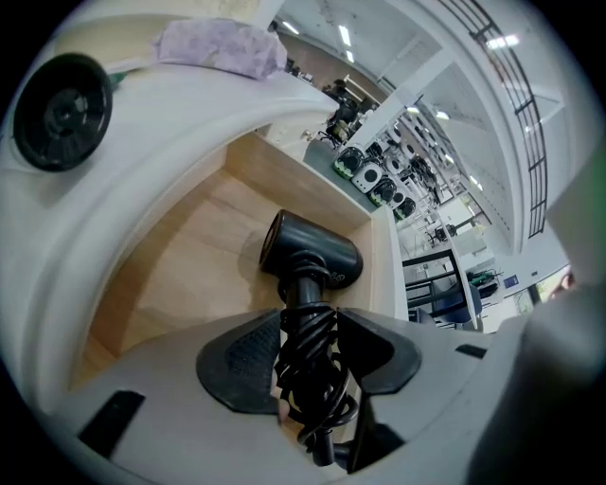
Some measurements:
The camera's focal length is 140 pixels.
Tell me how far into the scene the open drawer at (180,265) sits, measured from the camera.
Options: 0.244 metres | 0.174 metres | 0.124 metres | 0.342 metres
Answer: 0.124 metres
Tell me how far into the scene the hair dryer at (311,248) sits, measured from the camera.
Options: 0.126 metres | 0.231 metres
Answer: 0.126 metres
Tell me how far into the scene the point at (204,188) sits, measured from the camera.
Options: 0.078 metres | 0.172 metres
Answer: 0.172 metres
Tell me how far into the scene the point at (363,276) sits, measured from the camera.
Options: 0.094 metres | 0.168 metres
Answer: 0.168 metres
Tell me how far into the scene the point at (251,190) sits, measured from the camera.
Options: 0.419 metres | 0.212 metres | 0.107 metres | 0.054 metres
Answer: 0.212 metres
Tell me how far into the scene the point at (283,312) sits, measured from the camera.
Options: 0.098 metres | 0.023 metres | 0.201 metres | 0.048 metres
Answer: 0.098 metres
